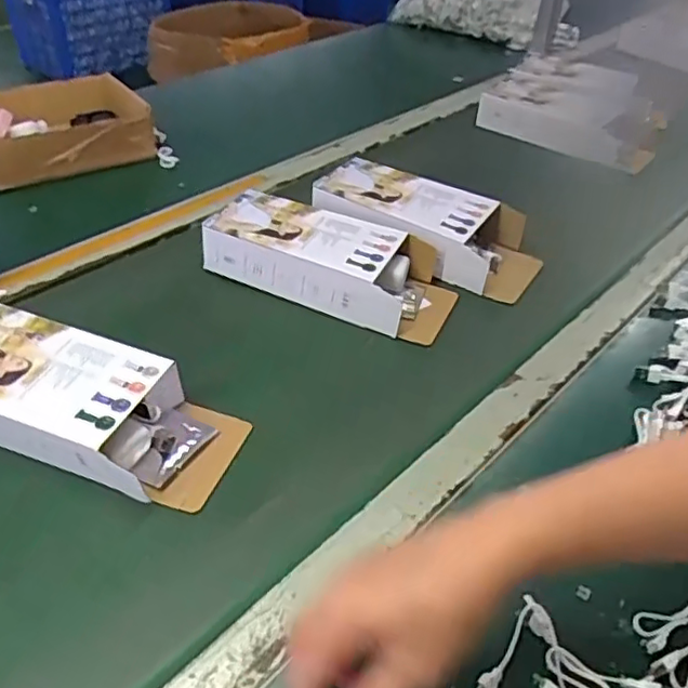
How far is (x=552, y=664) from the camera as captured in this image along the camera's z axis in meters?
0.382

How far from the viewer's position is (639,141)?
3.249 feet

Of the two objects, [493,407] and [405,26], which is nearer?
[493,407]

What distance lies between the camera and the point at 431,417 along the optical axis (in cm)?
62.1

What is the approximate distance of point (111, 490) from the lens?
0.483m

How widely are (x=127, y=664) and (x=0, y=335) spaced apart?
0.277 m

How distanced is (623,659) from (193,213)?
60.2cm

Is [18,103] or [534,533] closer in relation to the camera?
[534,533]

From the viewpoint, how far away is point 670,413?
0.531 meters

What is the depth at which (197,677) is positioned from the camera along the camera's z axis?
0.383 m

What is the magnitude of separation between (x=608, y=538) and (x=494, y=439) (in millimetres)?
215

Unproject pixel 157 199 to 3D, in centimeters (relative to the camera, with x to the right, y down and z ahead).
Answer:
(-25.6, -19.8, 90.2)

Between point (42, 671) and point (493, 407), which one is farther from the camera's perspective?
point (493, 407)

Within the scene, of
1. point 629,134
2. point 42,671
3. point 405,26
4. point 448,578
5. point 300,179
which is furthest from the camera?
point 405,26

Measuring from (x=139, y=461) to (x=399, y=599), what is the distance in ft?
0.864

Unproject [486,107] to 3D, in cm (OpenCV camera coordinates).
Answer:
(21.4, -35.5, 98.6)

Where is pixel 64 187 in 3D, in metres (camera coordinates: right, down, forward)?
(-0.349, -0.195, 0.820)

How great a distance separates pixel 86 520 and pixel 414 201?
1.503 ft

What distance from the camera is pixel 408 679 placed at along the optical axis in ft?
1.014

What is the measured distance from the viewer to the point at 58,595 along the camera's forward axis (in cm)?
42.3

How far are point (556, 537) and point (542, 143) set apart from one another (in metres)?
0.781

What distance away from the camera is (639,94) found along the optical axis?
3.338 ft

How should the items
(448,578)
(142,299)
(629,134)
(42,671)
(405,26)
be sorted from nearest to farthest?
1. (448,578)
2. (42,671)
3. (142,299)
4. (629,134)
5. (405,26)
